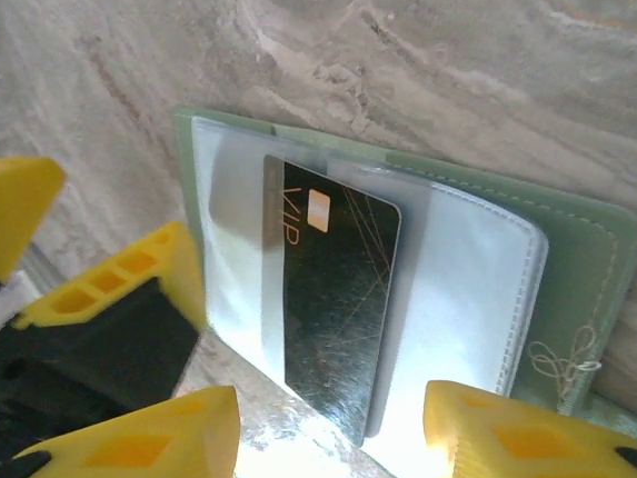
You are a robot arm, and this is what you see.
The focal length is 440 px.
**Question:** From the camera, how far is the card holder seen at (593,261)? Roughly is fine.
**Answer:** Around 0.09 meters.

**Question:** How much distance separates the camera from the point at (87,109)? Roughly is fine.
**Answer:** About 0.26 meters.

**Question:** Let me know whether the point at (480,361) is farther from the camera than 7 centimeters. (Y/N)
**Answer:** Y

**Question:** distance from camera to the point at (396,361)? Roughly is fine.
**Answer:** Somewhere near 0.13 meters.

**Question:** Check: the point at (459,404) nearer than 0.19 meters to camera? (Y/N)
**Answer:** Y

